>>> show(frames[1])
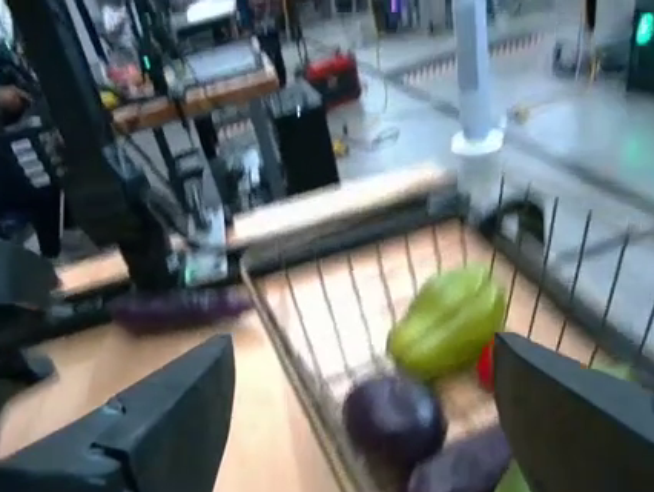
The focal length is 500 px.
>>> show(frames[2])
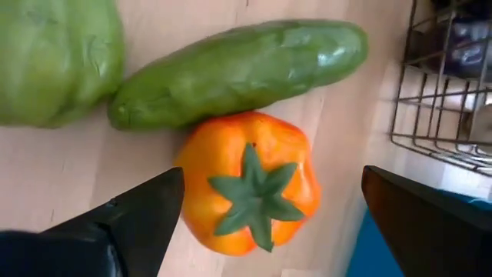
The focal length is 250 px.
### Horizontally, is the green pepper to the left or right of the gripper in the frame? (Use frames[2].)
left

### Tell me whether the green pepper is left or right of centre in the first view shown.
right

